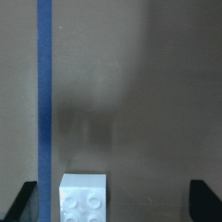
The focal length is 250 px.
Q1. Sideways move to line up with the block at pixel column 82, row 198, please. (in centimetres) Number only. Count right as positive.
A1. -2.2

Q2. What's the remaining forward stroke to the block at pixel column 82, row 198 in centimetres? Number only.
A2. 1.1

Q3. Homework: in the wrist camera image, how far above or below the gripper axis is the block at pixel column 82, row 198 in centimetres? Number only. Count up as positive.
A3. -1.6

